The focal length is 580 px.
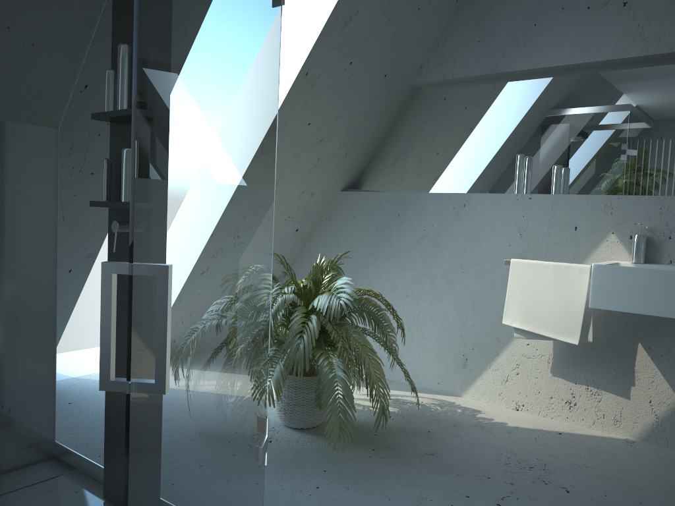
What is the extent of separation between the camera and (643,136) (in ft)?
9.82

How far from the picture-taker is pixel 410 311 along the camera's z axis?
12.2 feet

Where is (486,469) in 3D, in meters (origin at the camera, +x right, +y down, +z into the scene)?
(0.64, 0.93, 2.52)

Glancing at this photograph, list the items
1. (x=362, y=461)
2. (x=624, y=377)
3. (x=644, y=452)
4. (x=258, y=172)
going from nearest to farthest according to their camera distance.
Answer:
(x=258, y=172), (x=362, y=461), (x=644, y=452), (x=624, y=377)

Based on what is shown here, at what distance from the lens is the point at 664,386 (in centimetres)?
286

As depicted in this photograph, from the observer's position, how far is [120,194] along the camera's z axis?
2.01m

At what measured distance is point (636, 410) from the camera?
2938 mm

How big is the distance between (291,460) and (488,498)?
0.83 meters

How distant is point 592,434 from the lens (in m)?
2.99

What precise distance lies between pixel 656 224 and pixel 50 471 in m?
2.94

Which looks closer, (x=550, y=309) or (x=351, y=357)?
(x=351, y=357)

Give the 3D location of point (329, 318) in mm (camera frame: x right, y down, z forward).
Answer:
(-42, 334, 2977)

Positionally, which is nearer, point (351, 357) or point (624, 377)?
point (351, 357)

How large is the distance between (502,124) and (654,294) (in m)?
1.38

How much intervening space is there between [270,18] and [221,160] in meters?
0.59

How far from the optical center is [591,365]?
10.0 ft

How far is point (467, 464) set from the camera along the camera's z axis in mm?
2552

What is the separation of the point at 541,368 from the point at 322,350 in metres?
1.37

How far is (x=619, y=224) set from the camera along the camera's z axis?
2.96m

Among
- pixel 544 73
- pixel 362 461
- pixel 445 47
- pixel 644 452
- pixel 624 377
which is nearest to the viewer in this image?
pixel 362 461

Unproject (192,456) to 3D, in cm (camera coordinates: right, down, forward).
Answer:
(-23, 32, 93)

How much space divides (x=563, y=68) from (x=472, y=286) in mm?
1309
